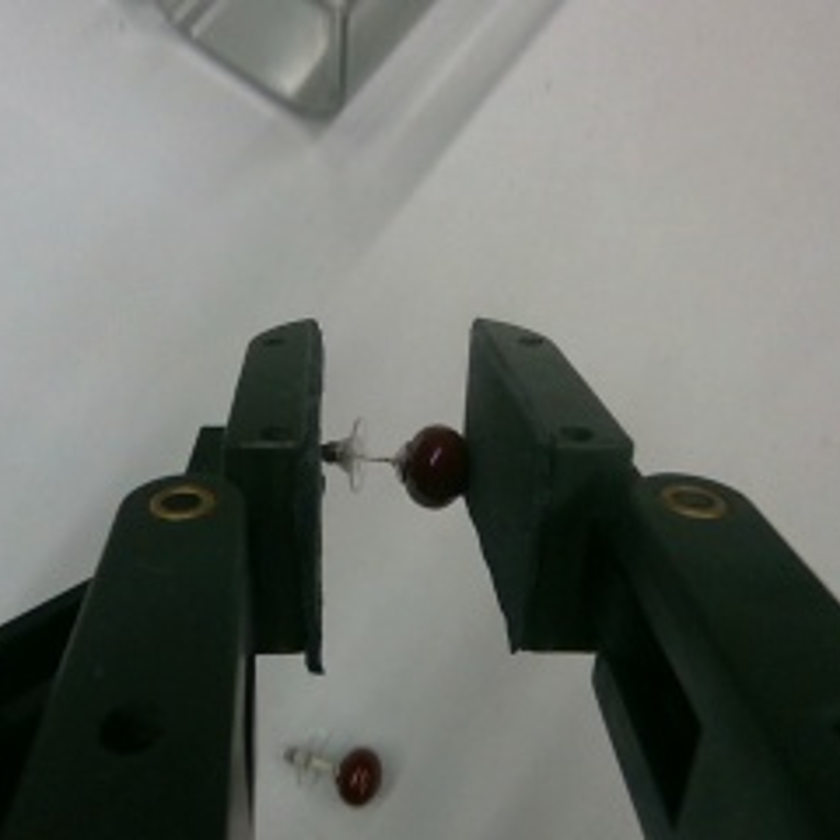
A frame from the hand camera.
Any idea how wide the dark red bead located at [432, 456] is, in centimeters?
about 1.1 cm
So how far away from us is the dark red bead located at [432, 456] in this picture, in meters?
about 0.108 m
